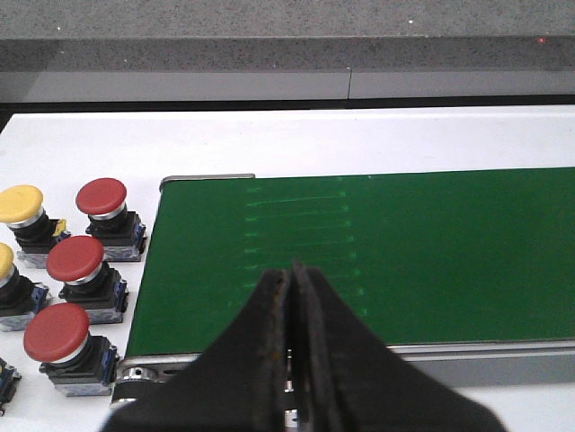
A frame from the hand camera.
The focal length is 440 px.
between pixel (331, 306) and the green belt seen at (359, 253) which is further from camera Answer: green belt seen at (359, 253)
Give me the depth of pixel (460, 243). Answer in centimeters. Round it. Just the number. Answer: 32
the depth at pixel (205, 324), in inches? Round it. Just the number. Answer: 11
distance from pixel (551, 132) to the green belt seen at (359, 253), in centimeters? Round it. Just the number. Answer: 34
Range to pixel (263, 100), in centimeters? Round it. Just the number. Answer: 55
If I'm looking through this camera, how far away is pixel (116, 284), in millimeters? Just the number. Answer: 346
